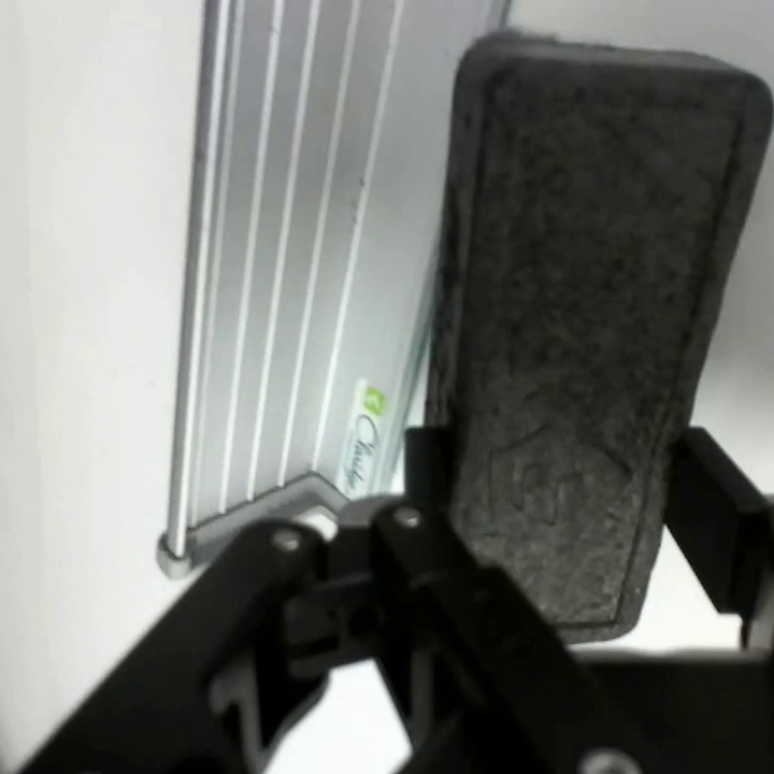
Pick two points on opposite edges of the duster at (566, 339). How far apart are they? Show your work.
True size ≈ 5.0 cm
Edges: (433, 322), (706, 358)
Size in the image = √((706 - 433)² + (358 - 322)²) = 275 px
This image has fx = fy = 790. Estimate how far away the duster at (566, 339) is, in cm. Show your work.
Depth = focal length · true size / size in the image = 790 · 5.0 / 275 = 14.4 cm
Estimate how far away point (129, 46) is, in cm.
33.3
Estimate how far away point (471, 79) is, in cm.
13.0
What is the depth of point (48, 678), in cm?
64.3
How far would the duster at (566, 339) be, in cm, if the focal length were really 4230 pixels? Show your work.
Depth = focal length · true size / size in the image = 4230 · 5.0 / 275 = 76.9 cm
